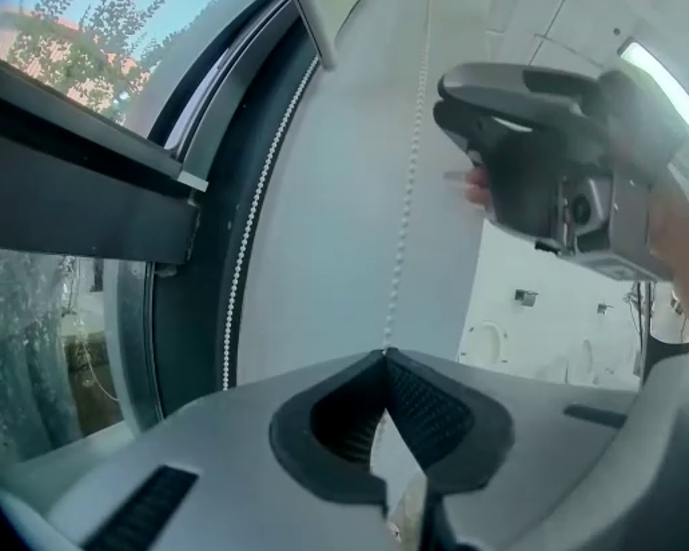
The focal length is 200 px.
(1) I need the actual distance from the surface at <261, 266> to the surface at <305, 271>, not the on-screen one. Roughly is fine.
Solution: around 54 millimeters
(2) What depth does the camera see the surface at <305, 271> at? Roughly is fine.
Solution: around 204 millimeters
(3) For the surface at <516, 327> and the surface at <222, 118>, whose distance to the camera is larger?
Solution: the surface at <516, 327>
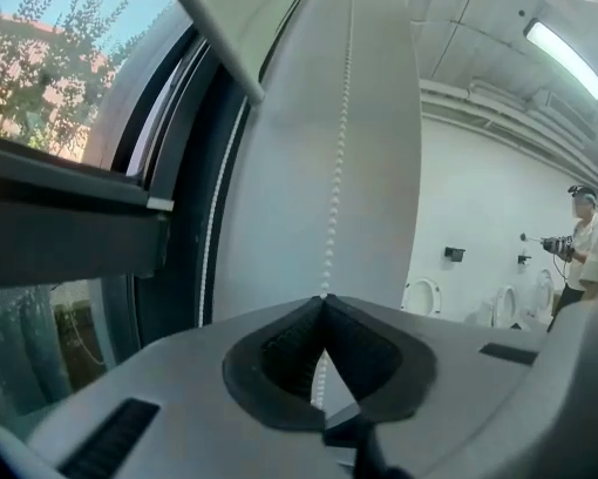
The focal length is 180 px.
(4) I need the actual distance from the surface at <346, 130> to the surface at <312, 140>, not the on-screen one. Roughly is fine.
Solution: around 41 millimeters
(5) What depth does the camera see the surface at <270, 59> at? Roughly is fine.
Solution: around 195 millimeters
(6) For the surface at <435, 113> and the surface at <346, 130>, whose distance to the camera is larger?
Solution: the surface at <435, 113>
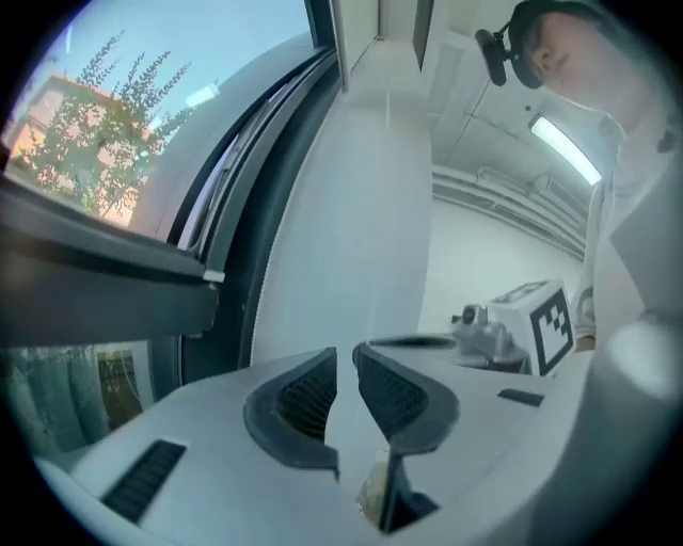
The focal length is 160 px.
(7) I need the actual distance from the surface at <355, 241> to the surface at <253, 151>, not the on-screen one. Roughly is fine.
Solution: around 197 millimeters
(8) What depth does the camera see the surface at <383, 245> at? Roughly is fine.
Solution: around 215 millimeters
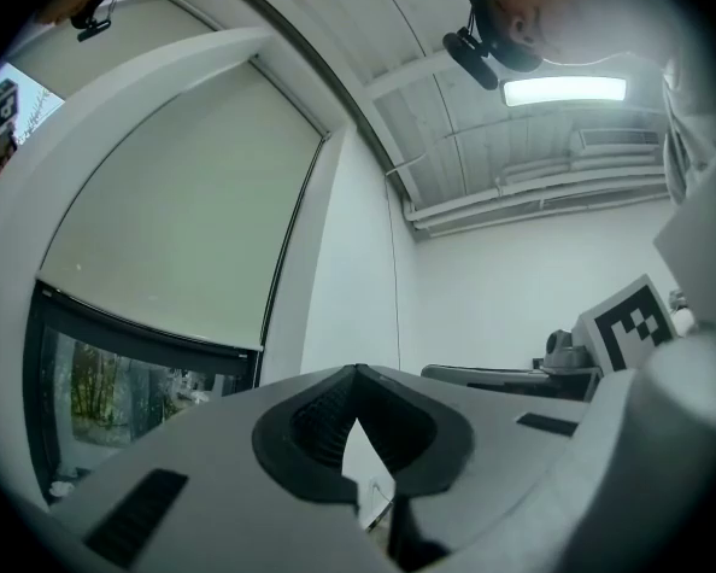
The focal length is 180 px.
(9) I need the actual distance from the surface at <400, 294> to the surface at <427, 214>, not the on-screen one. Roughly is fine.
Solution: around 948 millimeters
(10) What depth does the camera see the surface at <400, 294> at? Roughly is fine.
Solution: around 1310 millimeters
